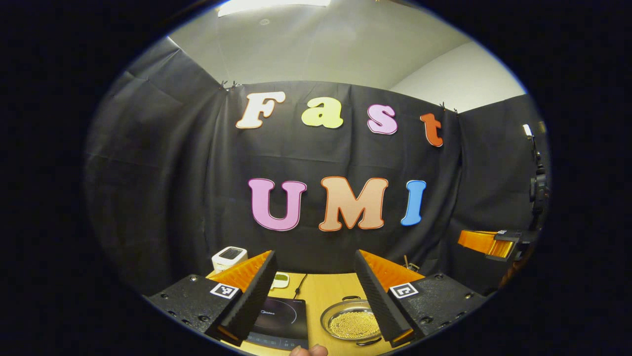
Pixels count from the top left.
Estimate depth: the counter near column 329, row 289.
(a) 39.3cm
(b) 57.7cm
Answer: b
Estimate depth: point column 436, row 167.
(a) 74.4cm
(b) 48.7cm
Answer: a
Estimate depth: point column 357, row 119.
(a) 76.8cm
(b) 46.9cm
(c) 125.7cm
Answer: a
